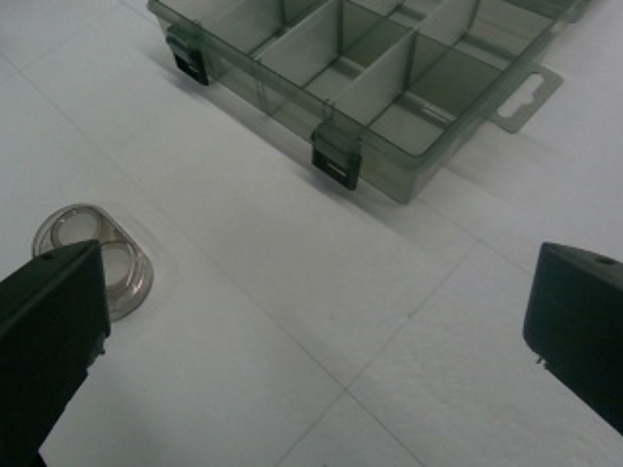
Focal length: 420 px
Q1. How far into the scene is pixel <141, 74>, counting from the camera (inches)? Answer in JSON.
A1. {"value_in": 10.7}

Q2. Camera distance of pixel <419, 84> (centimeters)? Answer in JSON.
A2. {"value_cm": 23.5}

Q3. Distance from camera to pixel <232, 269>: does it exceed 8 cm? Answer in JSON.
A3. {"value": true}

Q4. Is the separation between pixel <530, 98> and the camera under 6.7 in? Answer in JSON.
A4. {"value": false}

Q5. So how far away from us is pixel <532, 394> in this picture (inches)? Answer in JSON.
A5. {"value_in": 6.8}

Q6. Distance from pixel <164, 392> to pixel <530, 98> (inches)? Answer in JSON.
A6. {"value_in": 9.5}

